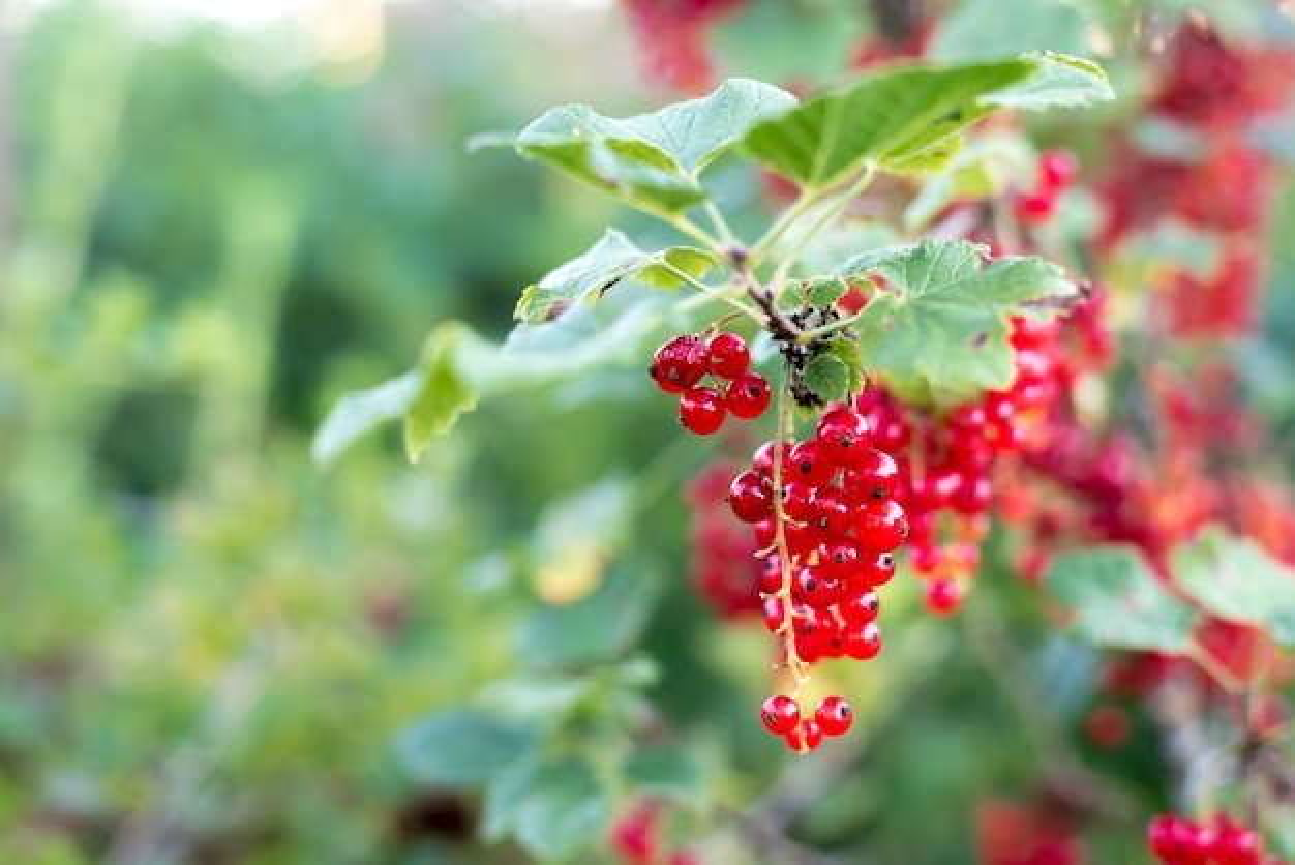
length estimate for the currant stem at x=782, y=543: 6 centimeters
distance between the bunch of red currant at x=723, y=371 and the thin stem at x=822, y=224: 4 centimeters
measured distance the green leaf at x=911, y=114 to the currant stem at x=782, y=543: 8 centimeters
longest extent of the green leaf at x=911, y=114: 6 centimeters
